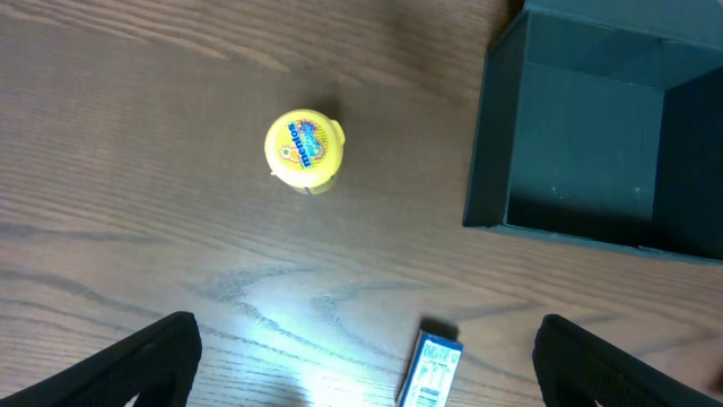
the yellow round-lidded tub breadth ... 2.2 inches.
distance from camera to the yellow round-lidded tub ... 10.2 inches.
